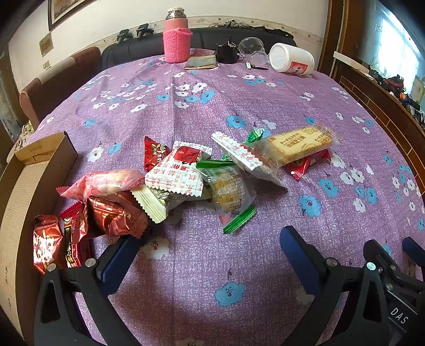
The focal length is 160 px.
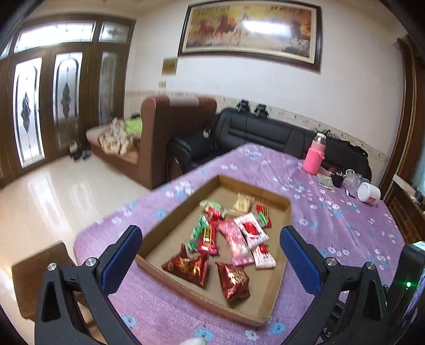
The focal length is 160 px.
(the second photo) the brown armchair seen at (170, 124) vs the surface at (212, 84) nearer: the brown armchair seen at (170, 124)
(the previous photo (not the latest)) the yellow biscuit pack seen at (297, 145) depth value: 13.2 centimetres
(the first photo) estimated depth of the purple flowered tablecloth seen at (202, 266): 9.8 centimetres
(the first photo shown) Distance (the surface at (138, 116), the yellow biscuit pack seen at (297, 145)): 19.6 centimetres
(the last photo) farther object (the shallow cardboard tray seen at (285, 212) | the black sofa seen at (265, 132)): the black sofa
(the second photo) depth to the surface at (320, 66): 114.3 centimetres
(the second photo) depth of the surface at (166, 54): 196.4 centimetres
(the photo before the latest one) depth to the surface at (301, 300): 7.7 centimetres
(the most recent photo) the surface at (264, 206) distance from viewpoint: 35.7 centimetres
